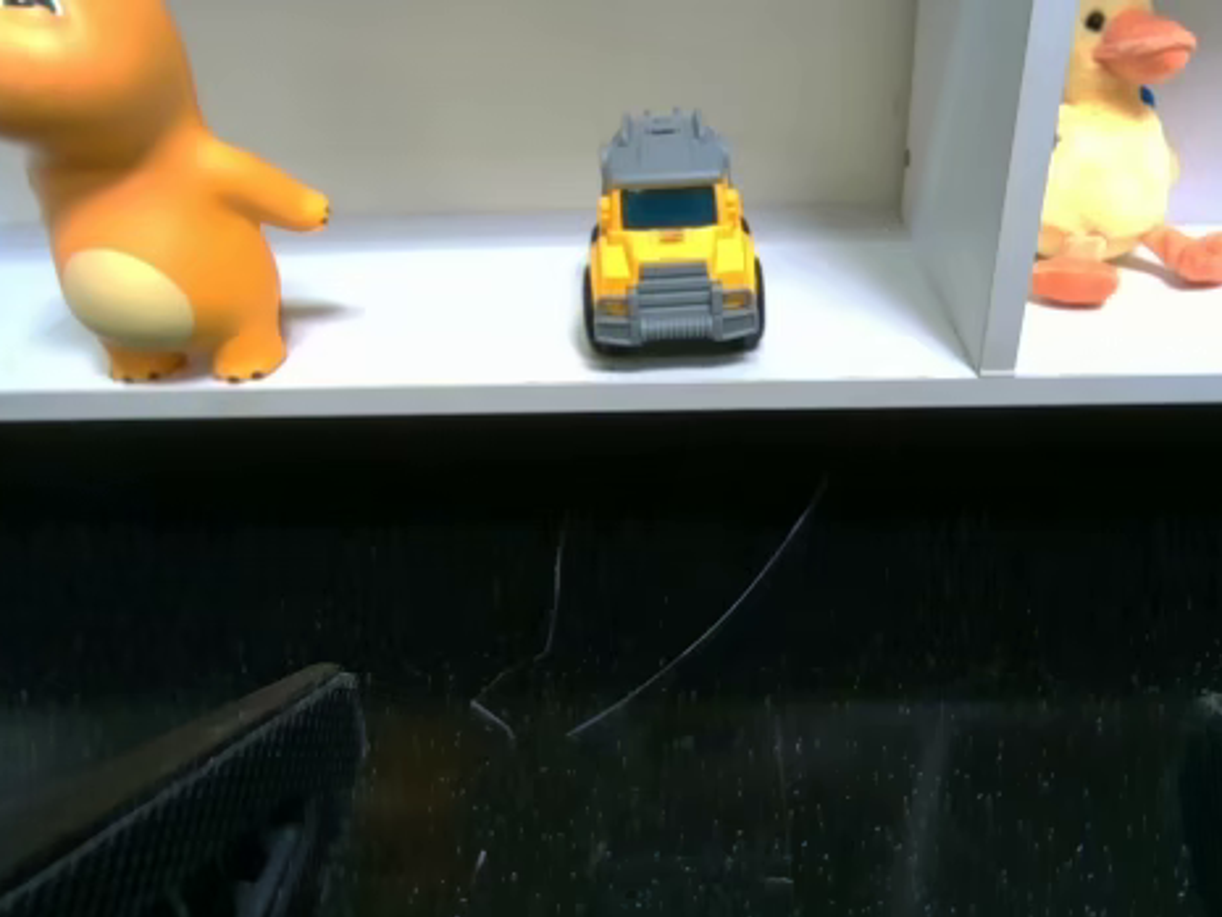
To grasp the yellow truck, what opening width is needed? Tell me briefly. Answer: I'd put it at 5.3 cm.
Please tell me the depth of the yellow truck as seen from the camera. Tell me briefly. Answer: Its depth is about 28.2 cm.
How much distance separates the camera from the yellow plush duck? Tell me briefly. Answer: Looks like 33.4 cm.
